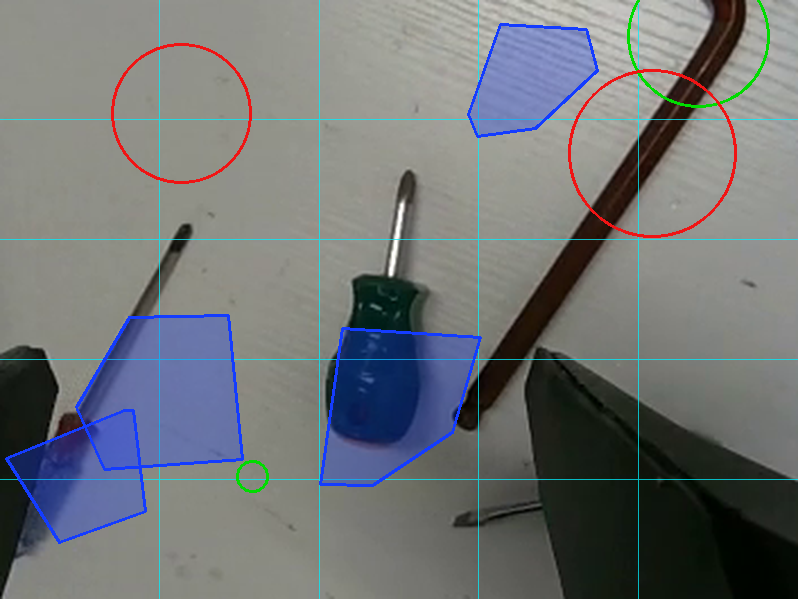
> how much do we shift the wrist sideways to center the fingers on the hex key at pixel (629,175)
Right 10.7 centimetres
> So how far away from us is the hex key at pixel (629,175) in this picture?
29.6 centimetres
